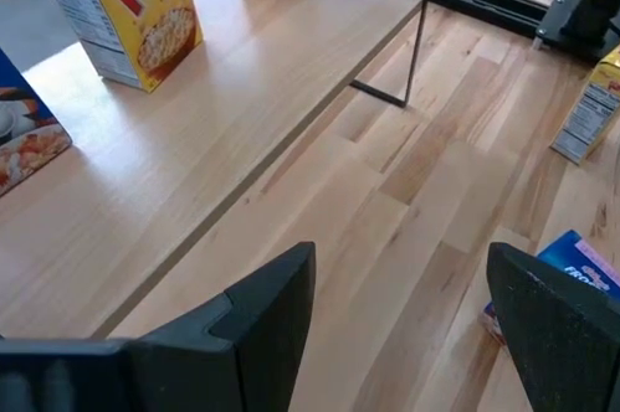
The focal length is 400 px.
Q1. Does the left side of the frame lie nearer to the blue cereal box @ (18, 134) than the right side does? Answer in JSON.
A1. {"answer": "yes"}

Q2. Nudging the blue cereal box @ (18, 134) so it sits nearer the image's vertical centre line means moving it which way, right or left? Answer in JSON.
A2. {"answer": "right"}

